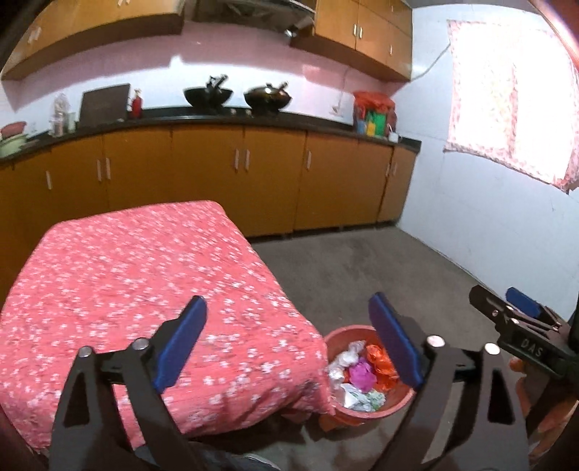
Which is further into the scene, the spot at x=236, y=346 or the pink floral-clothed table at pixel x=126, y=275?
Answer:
The pink floral-clothed table at pixel x=126, y=275.
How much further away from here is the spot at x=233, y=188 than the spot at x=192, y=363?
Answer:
98.6 centimeters.
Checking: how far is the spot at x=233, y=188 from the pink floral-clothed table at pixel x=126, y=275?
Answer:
94.6 centimeters.
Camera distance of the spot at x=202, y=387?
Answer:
17.3 centimeters.
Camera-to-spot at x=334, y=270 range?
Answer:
125.3 centimeters.
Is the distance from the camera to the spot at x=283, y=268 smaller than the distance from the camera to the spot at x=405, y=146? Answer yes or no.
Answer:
Yes.
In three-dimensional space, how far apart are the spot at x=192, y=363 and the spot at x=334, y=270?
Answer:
112.0 centimeters.
